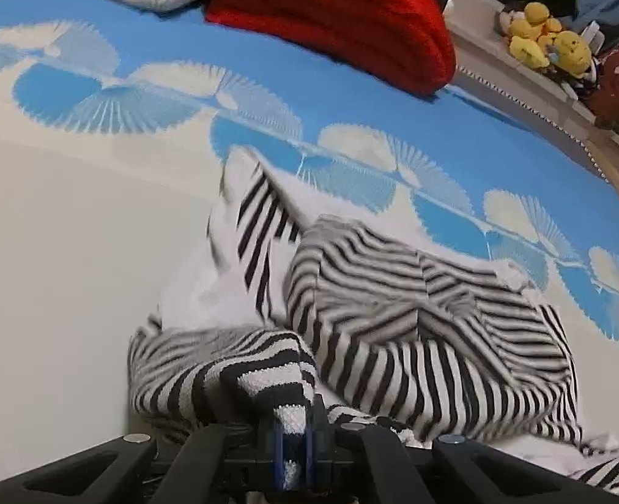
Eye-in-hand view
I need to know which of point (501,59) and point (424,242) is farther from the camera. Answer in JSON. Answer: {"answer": "point (501,59)"}
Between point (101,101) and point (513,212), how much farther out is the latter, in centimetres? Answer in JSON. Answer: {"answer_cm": 24.3}
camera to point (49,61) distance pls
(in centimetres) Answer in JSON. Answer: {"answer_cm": 56.3}
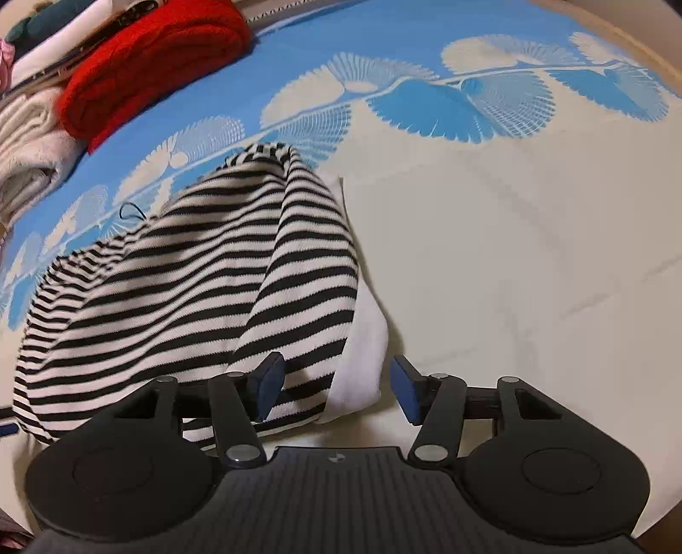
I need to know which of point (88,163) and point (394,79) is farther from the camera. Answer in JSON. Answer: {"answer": "point (88,163)"}
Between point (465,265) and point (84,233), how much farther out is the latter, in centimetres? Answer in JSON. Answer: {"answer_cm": 21.6}
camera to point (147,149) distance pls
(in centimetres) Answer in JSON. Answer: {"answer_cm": 50.8}
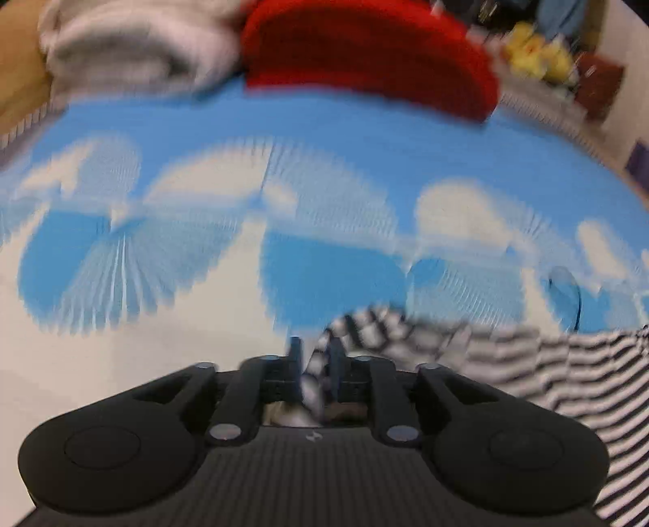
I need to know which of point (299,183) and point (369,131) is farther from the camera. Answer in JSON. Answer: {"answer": "point (369,131)"}
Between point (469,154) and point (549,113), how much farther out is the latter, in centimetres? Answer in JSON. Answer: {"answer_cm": 41.4}
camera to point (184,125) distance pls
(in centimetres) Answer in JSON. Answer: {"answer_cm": 40.9}
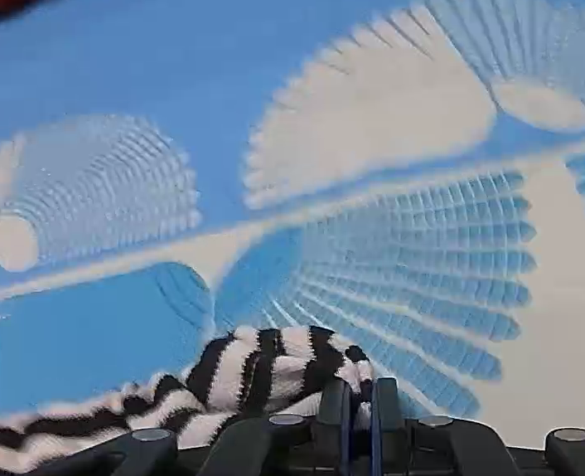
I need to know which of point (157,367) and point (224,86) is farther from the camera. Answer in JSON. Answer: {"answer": "point (224,86)"}
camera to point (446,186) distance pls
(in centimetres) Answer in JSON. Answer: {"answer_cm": 26.8}
